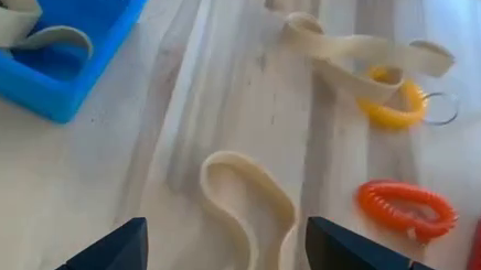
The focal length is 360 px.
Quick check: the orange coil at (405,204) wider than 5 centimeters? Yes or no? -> No
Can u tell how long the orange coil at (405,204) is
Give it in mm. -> Looks like 63 millimeters.
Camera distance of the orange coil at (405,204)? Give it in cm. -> It's about 22.1 centimeters away.
